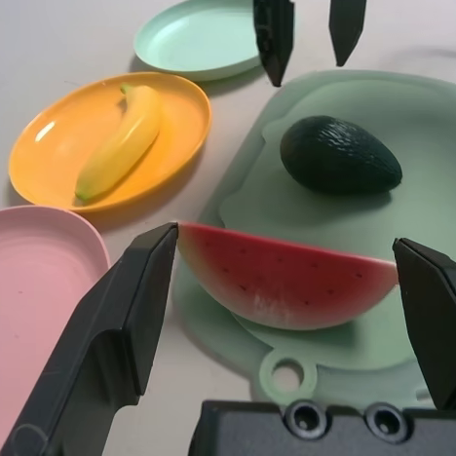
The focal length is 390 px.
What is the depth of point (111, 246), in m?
0.31
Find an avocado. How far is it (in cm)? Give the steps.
Position in the image: (328, 154)
Edges: (281, 155), (393, 155)
Span in the image = 393 - 281 = 112 px
True span ≈ 8.4 cm
Depth = focal length × true span / span in the image = 390 × 8.4 / 112 = 29.2 cm
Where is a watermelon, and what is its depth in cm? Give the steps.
Position in the image: (284, 285)
Edges: (188, 265), (376, 303)
Span in the image = √((376 - 188)² + (303 - 265)²) = 192 px
True span ≈ 10.8 cm
Depth = focal length × true span / span in the image = 390 × 10.8 / 192 = 21.9 cm
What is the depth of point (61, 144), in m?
0.40
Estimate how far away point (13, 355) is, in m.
0.26
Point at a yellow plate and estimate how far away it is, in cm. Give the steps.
Position in the image: (52, 149)
Edges: (16, 189), (205, 94)
Span in the image = √((205 - 16)² + (189 - 94)²) = 212 px
True span ≈ 19.9 cm
Depth = focal length × true span / span in the image = 390 × 19.9 / 212 = 36.6 cm
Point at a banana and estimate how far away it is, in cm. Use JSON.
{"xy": [116, 156], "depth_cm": 34.3}
